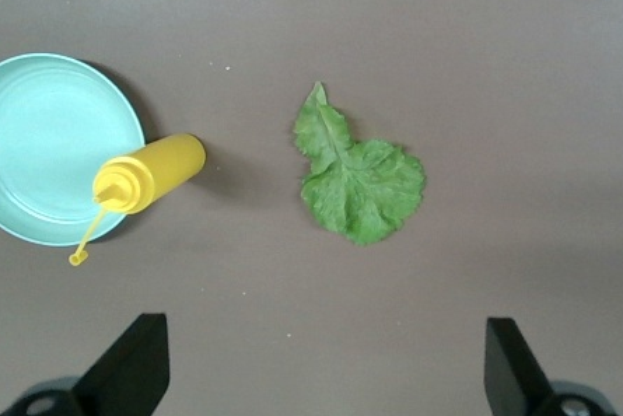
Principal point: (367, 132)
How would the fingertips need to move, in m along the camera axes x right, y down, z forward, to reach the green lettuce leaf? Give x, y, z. 0.005, -0.001, 0.390
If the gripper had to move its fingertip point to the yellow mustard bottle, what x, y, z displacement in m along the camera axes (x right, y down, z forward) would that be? -0.171, -0.023, 0.253
